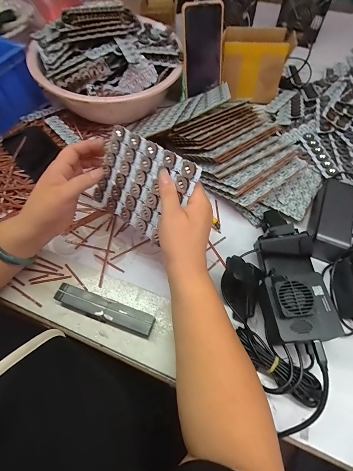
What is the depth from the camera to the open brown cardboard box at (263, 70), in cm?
56.7
